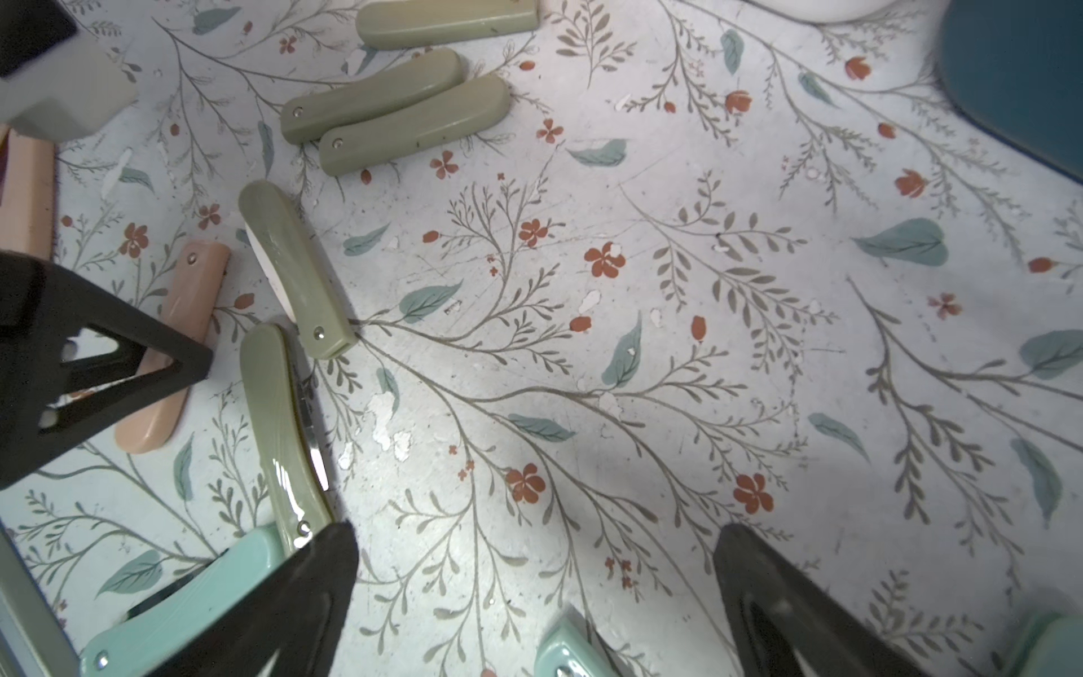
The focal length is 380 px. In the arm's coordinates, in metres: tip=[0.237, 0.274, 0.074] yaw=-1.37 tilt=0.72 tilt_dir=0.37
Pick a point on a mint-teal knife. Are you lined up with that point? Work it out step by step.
Mint-teal knife: at (562, 650)
Spot straight below the gripper: (561, 503)
Offset right in the picture ≈ 0.000 m
Offset up in the picture ≈ -0.049 m
Picture right, in the arm's axes = (cos(yaw), sin(yaw)) = (cos(-1.37), sin(-1.37)) = (0.199, -0.980)
Picture up, in the arm's axes = (-sin(yaw), cos(yaw)) = (0.980, 0.199)
Move = offset right * picture right + offset up * picture up = 0.000 * (0.199, -0.980) + (-0.049) * (0.980, 0.199) = (-0.048, -0.010) m
Target = tip + move = (0.237, 0.274) + (-0.048, -0.010) = (0.189, 0.264) m
Length of the move = sqrt((-0.048)^2 + (-0.010)^2) = 0.049 m
Lined up (within 0.02 m)? 0.049 >= 0.02, so no
